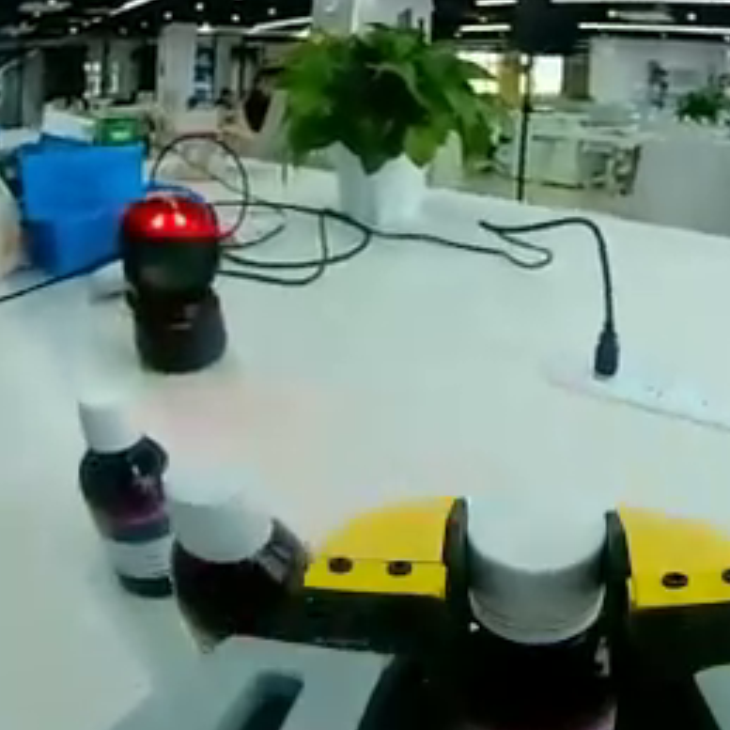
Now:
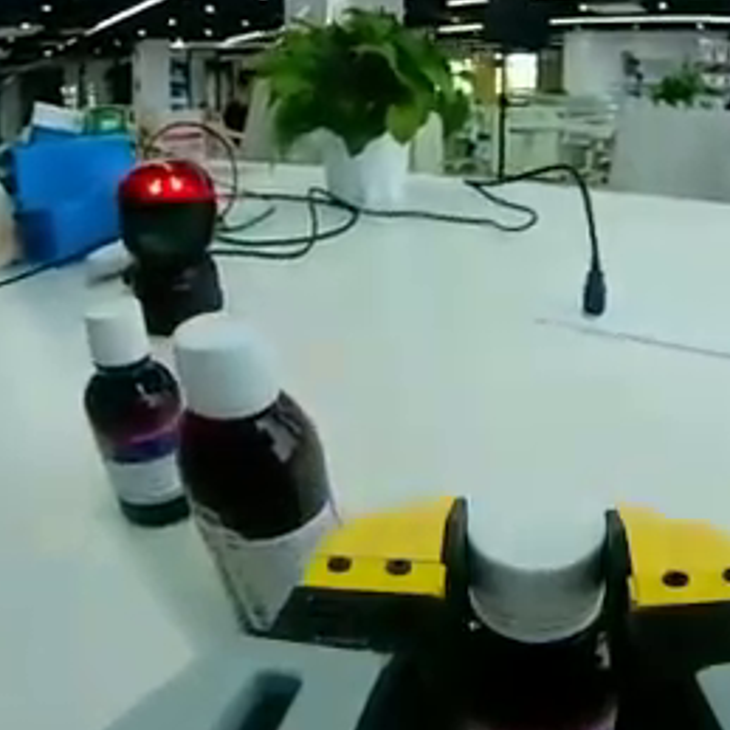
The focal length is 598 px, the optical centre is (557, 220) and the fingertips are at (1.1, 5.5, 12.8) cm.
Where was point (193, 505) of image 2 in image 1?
[176, 589]
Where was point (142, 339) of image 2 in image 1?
[135, 417]
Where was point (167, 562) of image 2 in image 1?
[156, 636]
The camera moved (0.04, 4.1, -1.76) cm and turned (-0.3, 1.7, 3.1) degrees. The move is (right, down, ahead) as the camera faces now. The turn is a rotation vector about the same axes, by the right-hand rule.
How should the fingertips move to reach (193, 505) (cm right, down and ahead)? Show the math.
Same point in image 1: (176, 589)
Lens distortion: too large to triangulate
Depth ≈ 14.0 cm
Right of the camera ≈ -11.0 cm
Down from the camera ≈ 8.6 cm
From the fingertips = (right, down, depth) - fingertips = (-11.0, 8.6, 14.0) - (1.1, 5.5, 12.8) = (-12.1, 3.1, 1.2) cm
Would the fingertips close on that exact spot? no
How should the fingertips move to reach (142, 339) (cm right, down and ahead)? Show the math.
Same point in image 1: (135, 417)
Lens distortion: too large to triangulate
Depth ≈ 20.5 cm
Right of the camera ≈ -17.6 cm
Down from the camera ≈ 5.0 cm
From the fingertips = (right, down, depth) - fingertips = (-17.6, 5.0, 20.5) - (1.1, 5.5, 12.8) = (-18.7, -0.5, 7.7) cm
Would the fingertips close on that exact spot? no
